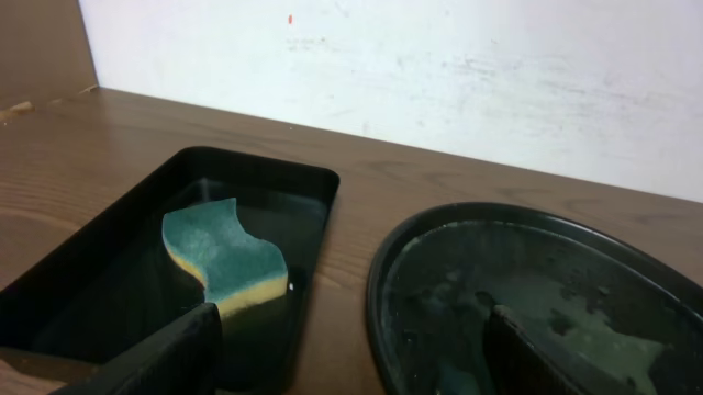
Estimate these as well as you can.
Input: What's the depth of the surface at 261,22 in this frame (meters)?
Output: 0.541 m
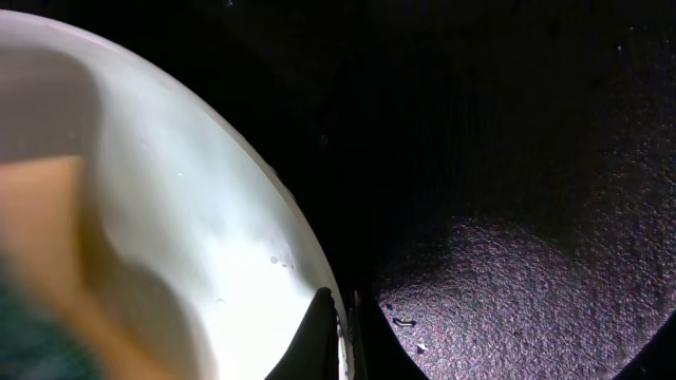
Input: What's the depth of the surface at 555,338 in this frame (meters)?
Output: 0.095 m
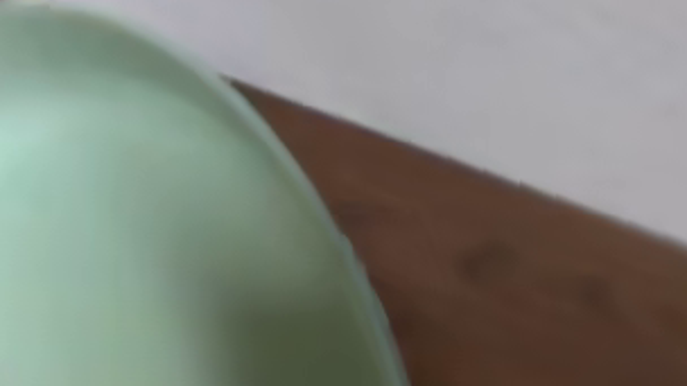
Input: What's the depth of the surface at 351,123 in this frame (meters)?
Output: 0.530 m
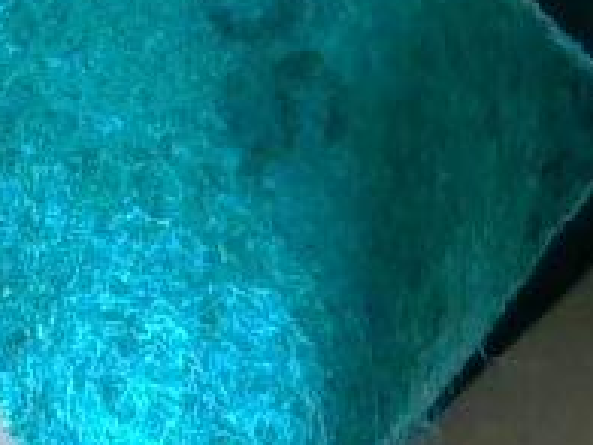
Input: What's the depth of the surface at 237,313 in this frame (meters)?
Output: 0.068 m
